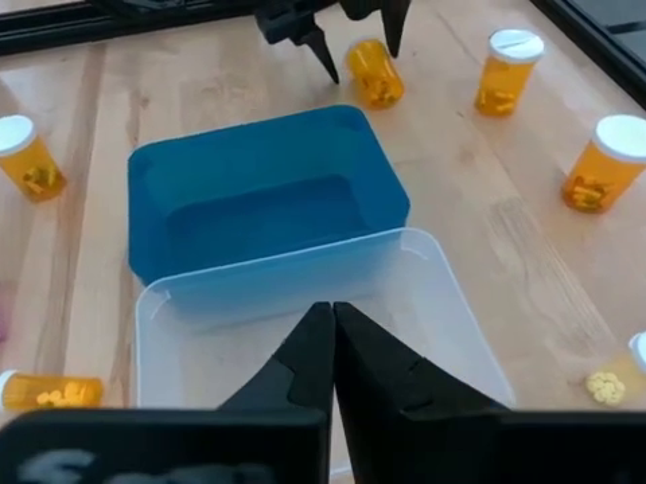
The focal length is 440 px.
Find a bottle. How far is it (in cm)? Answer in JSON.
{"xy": [11, 143], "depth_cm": 35.3}
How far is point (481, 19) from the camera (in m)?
0.52
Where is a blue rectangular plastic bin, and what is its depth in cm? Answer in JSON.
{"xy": [280, 186], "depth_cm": 38.9}
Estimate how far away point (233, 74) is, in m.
0.50
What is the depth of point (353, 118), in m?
0.34
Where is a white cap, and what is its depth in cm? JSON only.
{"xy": [630, 140], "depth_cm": 30.2}
